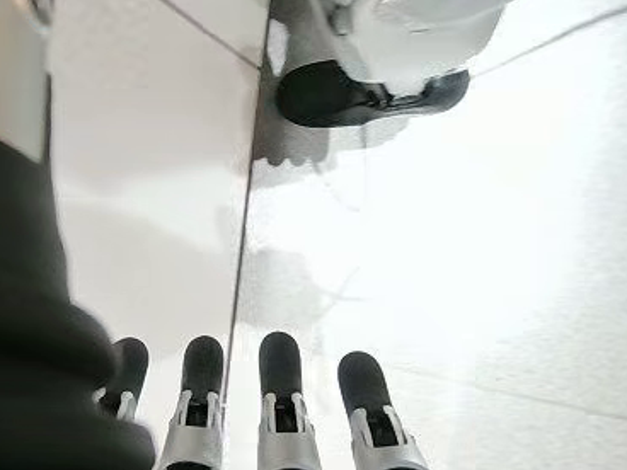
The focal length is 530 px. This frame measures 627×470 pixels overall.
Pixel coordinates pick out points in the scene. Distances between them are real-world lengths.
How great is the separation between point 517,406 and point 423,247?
17.9 cm

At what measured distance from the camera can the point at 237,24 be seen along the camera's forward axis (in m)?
0.412

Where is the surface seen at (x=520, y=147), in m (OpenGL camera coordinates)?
(0.186, 0.081, -0.548)

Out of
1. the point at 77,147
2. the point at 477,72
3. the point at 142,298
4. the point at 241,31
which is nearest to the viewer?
the point at 77,147

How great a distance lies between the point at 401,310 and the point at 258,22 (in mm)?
317

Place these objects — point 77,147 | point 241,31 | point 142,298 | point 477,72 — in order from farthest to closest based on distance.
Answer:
point 477,72 → point 241,31 → point 142,298 → point 77,147

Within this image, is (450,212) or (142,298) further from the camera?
(450,212)

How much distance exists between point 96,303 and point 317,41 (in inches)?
15.16

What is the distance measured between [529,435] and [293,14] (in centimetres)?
48.0

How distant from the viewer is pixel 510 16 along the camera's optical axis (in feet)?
1.771

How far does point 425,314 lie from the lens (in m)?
0.577

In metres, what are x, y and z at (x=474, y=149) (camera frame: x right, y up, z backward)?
(0.149, 0.081, -0.554)

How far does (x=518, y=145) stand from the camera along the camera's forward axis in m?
0.548

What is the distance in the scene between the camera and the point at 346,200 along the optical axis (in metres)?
0.577

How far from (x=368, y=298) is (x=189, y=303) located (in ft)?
0.773

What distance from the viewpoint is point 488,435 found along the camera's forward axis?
0.582 m

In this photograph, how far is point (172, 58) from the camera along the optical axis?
12.29 inches

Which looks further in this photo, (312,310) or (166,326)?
(312,310)

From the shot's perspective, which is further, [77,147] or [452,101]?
[452,101]

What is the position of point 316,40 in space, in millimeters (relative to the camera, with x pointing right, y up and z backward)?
(0, 196, -555)

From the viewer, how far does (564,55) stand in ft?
1.756

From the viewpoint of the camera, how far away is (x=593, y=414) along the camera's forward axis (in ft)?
1.863

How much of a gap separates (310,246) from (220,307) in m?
0.144
